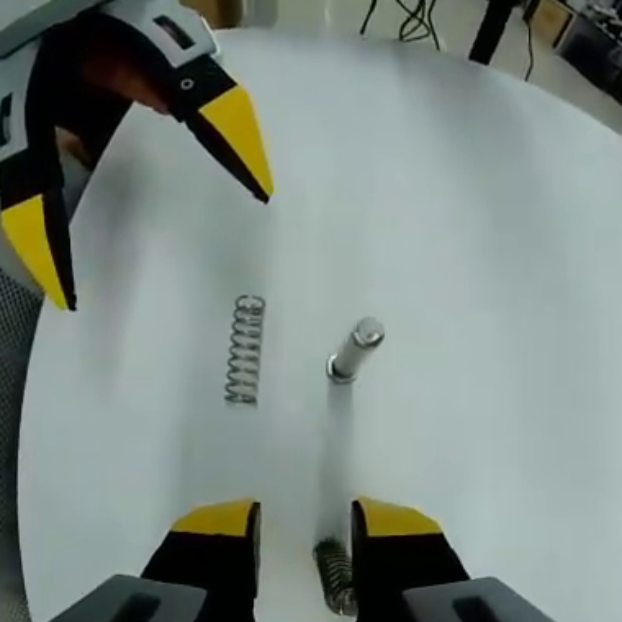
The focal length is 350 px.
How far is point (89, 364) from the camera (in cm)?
16.9
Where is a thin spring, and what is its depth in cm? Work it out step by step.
Pixel: (243, 351)
Opposite edges: (240, 404), (249, 294)
Span in the image = √((249 - 240)² + (404 - 294)²) = 110 px
True span ≈ 5.7 cm
Depth = focal length × true span / span in the image = 350 × 5.7 / 110 = 18.1 cm
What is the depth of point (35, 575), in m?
0.13
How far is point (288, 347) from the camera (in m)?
0.17
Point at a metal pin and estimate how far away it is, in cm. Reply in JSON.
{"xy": [354, 351], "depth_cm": 12.7}
